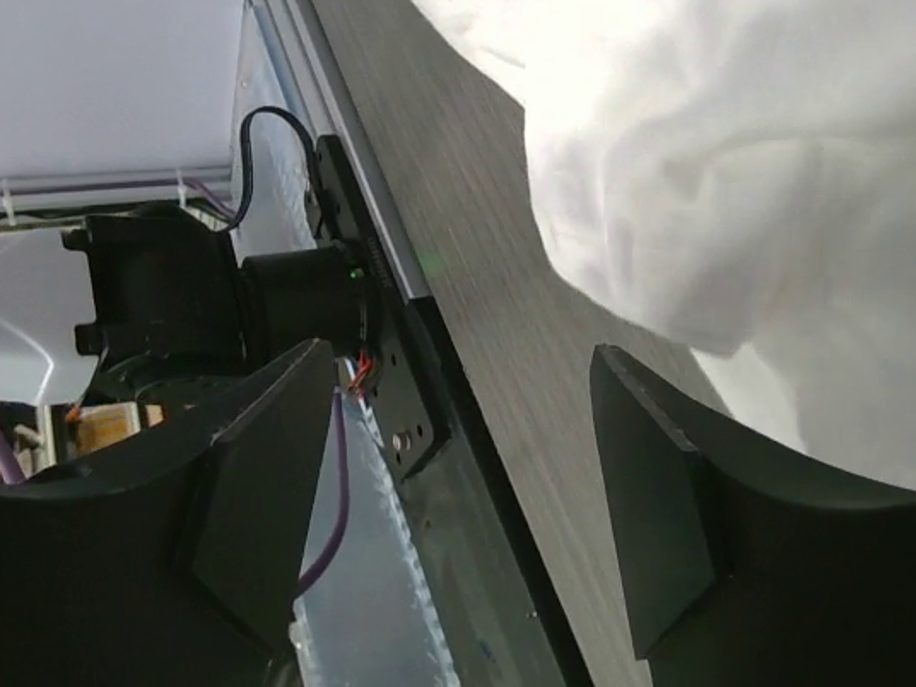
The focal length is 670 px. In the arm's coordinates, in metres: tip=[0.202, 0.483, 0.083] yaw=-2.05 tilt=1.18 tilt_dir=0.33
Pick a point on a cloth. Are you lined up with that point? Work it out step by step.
Cloth: pixel (754, 58)
Going straight down, the gripper lands at: (669, 322)
Gap right in the picture: about 0.024 m
Gap up in the picture: about 0.065 m
Picture right, in the arm's axes = (cos(yaw), sin(yaw)) = (cos(-2.05), sin(-2.05)) = (-0.461, -0.887)
Picture up, in the arm's axes = (-sin(yaw), cos(yaw)) = (0.887, -0.461)
Move = gap right * picture right + gap up * picture up = 0.024 * (-0.461, -0.887) + 0.065 * (0.887, -0.461) = (0.047, -0.051) m
Target = tip + move = (0.202, 0.483) + (0.047, -0.051) = (0.249, 0.432) m
Distance to move = sqrt(0.047^2 + (-0.051)^2) = 0.069 m
Lined up (within 0.02 m)? 0.069 >= 0.02, so no
